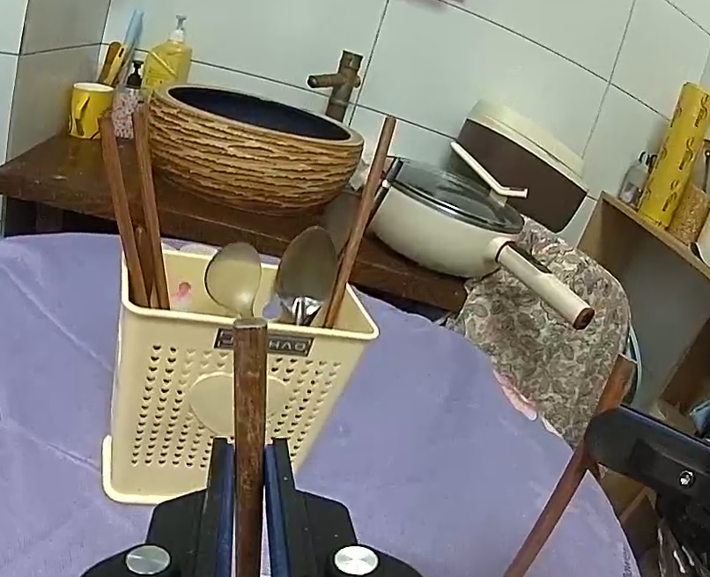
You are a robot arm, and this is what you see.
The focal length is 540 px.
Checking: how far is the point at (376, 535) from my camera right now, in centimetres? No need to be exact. 37 centimetres.
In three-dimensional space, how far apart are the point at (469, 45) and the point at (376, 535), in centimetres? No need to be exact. 109 centimetres.
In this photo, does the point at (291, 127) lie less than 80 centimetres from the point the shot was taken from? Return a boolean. False
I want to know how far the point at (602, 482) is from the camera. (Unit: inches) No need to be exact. 44 inches.
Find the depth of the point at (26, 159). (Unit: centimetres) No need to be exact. 77 centimetres.
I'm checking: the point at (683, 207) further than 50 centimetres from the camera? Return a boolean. True
